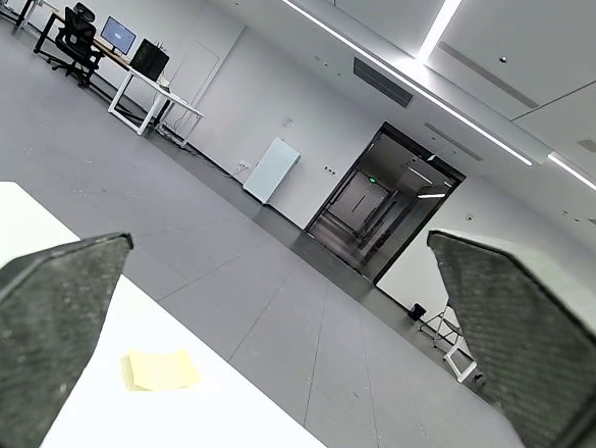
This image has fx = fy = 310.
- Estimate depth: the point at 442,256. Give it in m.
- 0.088 m.
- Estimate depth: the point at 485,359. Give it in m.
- 0.071 m.
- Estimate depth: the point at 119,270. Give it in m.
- 0.090 m.
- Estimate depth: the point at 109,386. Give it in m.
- 0.307 m.
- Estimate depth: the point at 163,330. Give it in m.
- 0.418 m.
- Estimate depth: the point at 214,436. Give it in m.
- 0.332 m.
